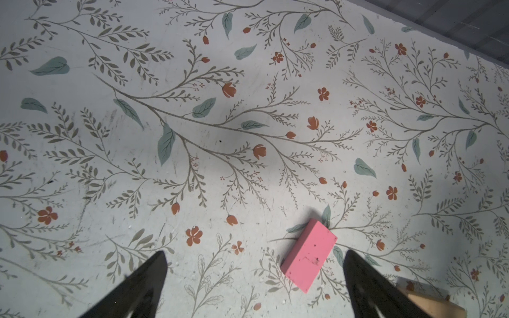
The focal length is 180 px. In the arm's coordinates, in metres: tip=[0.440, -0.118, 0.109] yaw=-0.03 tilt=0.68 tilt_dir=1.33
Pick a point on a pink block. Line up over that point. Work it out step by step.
Pink block: pixel (305, 261)
Where the gripper would land: (238, 230)
Offset right in the picture ≈ 0.065 m
Offset up in the picture ≈ -0.027 m
Picture right, in the arm's axes = (cos(yaw), sin(yaw)) = (cos(-0.03), sin(-0.03)) = (1.000, -0.030)
Picture up, in the arm's axes = (-sin(yaw), cos(yaw)) = (0.030, 1.000)
Move = offset right × picture right + offset up × picture up = 0.065 × (1.000, -0.030) + (-0.027) × (0.030, 1.000) = (0.064, -0.029) m
Target = tip + move = (0.440, -0.118) + (0.064, -0.029) = (0.504, -0.147) m
Distance to move = √(0.064² + (-0.029)²) = 0.070 m
Lined up to begin with (within 0.02 m)? 0.070 ≥ 0.02, so no
